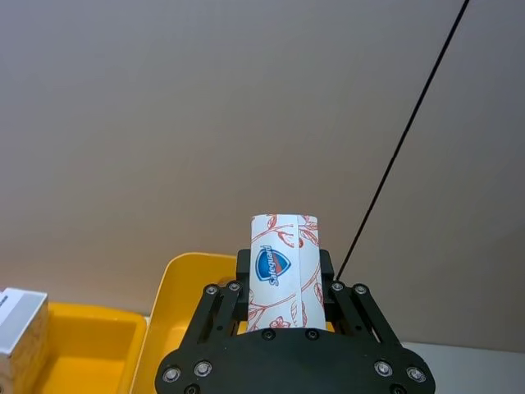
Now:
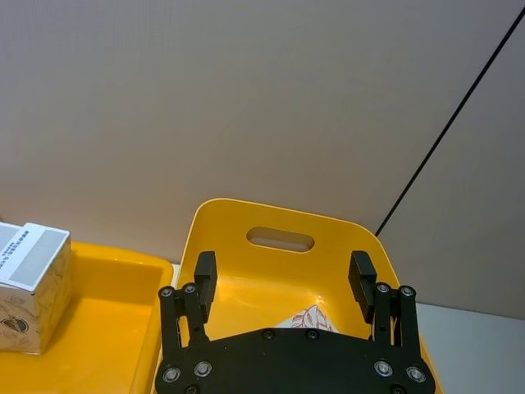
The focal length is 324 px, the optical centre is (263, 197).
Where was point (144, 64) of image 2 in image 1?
[116, 143]
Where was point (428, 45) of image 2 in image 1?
[351, 118]
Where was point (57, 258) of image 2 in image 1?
[34, 319]
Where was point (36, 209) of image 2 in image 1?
[16, 273]
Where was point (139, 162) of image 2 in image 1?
[113, 225]
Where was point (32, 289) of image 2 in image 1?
[9, 352]
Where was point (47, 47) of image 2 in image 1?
[31, 134]
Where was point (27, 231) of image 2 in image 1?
[6, 297]
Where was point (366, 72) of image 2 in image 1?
[304, 141]
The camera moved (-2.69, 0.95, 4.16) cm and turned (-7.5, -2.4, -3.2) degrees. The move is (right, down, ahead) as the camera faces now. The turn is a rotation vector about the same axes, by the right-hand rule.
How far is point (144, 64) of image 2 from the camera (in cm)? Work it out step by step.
Match in image 1: (116, 143)
Lens distortion: small
Corrected for the turn = (116, 143) rotated by (7.5, 2.4, 3.2) degrees = (132, 92)
Parallax in y = 92 - 64 = 28 px
Pixels from centre = 92 - 197 = -105 px
Depth = (focal length * move down - pixels from centre * move ahead) / parallax = (324 * 0.95 - (-105) * 4.16) / 28 = (307.8 - (-436.8)) / 28 = 744.6 / 28 = 26.6 cm
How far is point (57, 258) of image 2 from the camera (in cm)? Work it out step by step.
Match in image 1: (34, 319)
Lens distortion: small
Corrected for the turn = (34, 319) rotated by (7.5, 2.4, 3.2) degrees = (57, 258)
Parallax in x = 57 - 57 = 0 px, too small to triangulate
Depth: about 25.6 cm
